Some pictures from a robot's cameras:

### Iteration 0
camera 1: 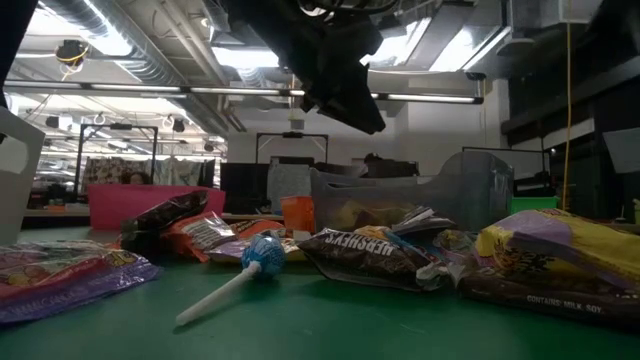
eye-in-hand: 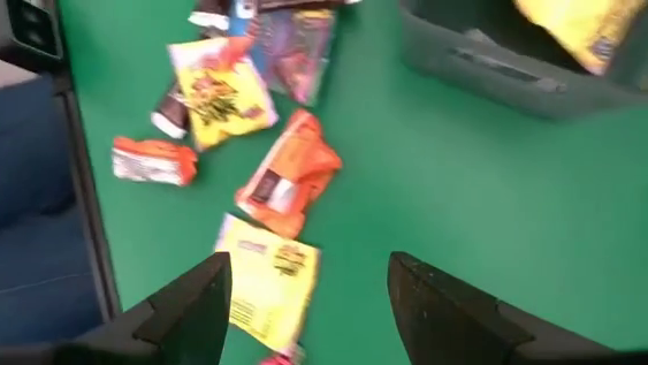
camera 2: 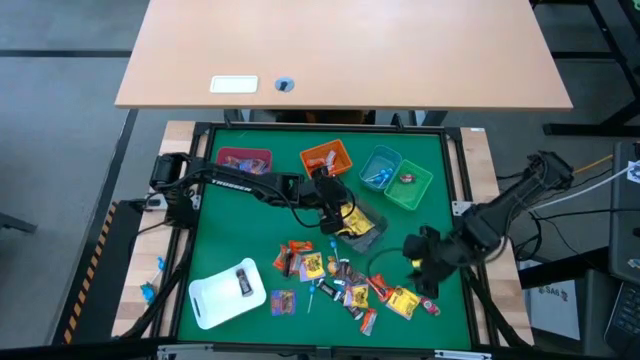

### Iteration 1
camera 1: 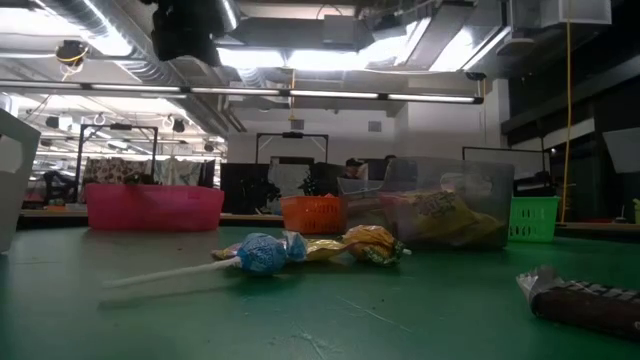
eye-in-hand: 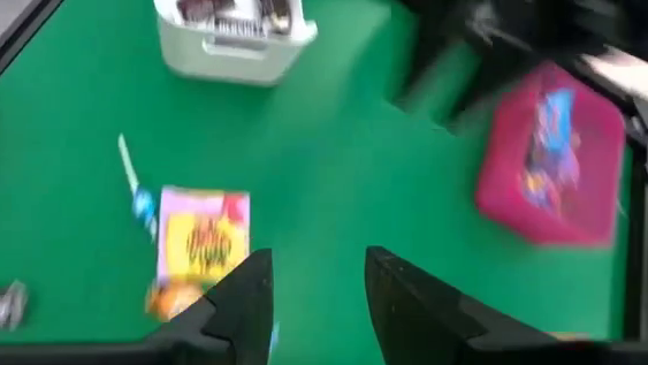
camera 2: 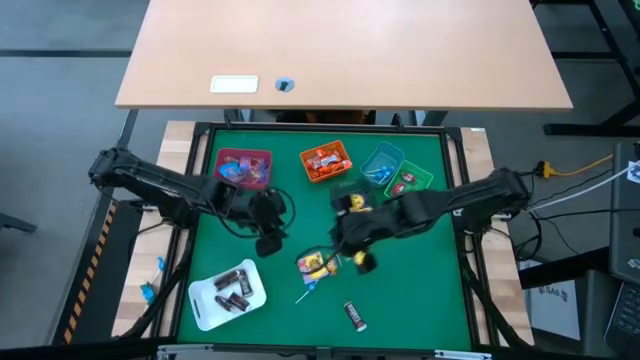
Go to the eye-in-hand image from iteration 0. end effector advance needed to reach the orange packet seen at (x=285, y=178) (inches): 5.8
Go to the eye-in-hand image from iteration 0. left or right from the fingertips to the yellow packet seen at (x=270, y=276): left
